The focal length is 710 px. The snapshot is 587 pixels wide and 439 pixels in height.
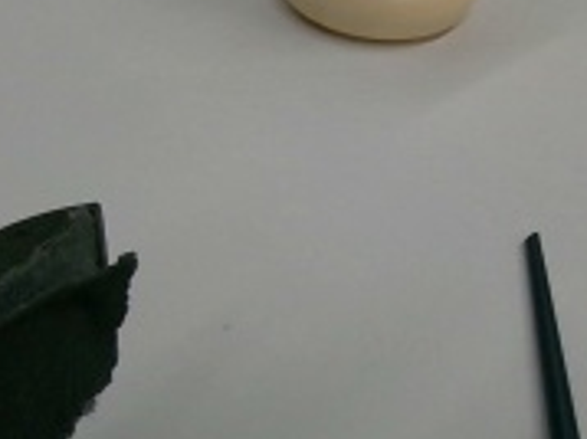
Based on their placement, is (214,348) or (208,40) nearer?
(214,348)

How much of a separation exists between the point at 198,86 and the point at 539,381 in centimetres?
18.8

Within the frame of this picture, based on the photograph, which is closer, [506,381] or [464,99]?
[506,381]

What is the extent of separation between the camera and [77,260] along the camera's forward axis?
8.4 centimetres

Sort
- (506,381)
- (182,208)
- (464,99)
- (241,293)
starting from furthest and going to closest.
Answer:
1. (464,99)
2. (182,208)
3. (241,293)
4. (506,381)

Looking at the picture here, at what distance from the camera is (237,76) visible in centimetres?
31.8

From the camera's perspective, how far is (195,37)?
0.341m

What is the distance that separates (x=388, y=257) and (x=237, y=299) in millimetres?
53

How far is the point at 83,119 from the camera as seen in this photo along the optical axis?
294 millimetres

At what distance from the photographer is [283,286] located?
235mm

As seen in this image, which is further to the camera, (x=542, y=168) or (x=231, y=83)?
(x=231, y=83)

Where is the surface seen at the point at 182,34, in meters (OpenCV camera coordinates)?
(-0.052, -0.088, 0.343)

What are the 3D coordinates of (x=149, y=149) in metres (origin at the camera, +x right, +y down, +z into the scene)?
(-0.054, -0.027, 0.283)

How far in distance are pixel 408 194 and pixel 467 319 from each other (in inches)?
2.35

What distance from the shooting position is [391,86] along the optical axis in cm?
31.7

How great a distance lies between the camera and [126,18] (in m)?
0.351

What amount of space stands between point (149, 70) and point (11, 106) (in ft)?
0.187

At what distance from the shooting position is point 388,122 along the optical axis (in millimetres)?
298

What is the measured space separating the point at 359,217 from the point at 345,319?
46 millimetres

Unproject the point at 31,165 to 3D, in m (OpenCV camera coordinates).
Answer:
(-0.094, -0.020, 0.274)

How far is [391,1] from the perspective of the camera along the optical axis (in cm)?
32.0

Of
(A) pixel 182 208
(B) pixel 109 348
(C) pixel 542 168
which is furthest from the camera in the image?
(C) pixel 542 168

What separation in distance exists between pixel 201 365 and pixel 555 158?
16.7cm
